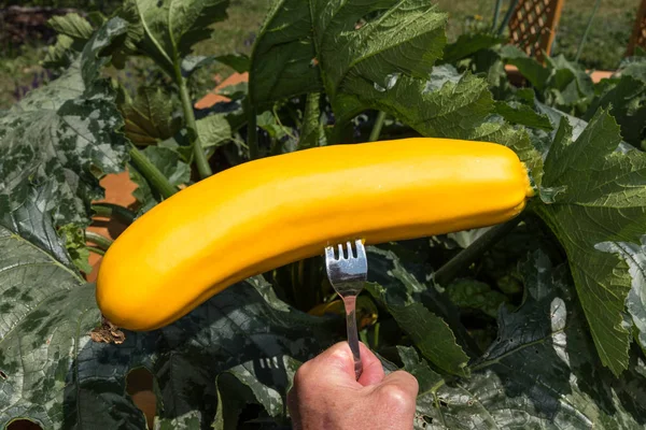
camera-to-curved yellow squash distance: 61.2 centimetres
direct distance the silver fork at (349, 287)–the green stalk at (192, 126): 40.3 centimetres
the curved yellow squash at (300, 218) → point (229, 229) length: 4.8 centimetres
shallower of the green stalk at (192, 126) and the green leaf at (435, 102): the green leaf
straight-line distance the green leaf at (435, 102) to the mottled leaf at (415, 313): 16.1 centimetres
